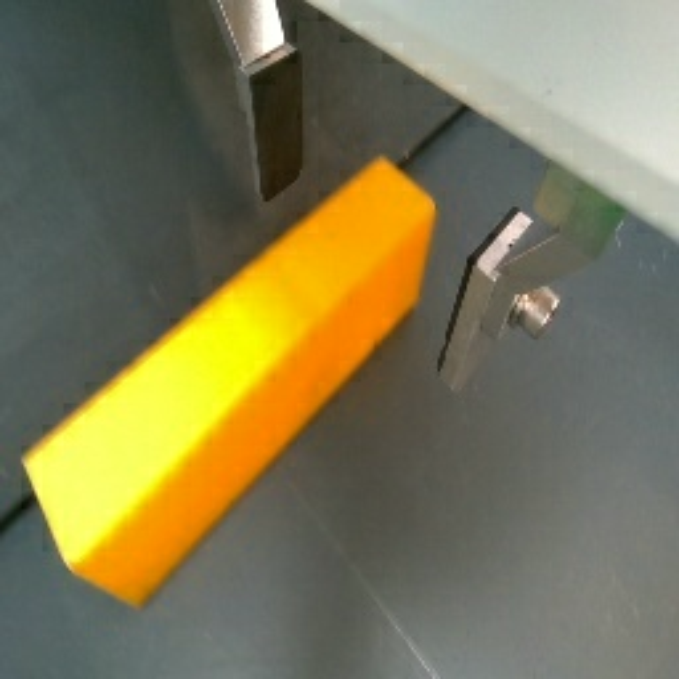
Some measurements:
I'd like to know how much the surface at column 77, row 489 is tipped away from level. Roughly 1 deg.
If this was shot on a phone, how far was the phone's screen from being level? Roughly 34 deg.
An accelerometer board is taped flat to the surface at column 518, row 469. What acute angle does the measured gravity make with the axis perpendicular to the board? Roughly 0 deg.
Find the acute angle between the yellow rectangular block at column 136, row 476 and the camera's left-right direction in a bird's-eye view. Roughly 44 deg.
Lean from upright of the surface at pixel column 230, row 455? Roughly 0 deg.
